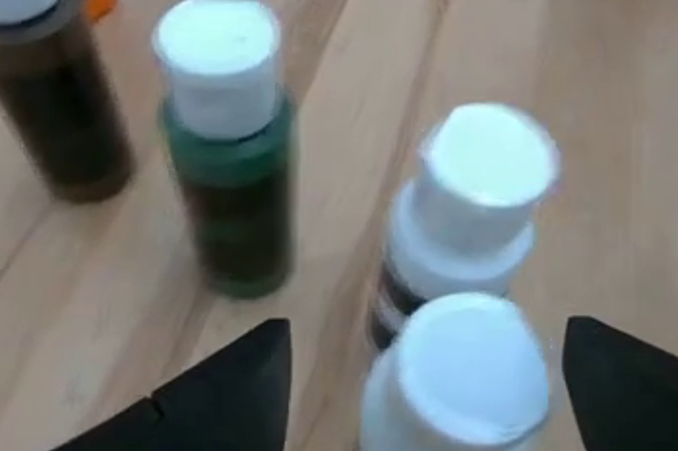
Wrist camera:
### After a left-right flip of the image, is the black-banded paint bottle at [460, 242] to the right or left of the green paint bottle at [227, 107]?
Left

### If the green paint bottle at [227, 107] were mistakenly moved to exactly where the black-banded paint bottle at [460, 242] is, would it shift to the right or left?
Right

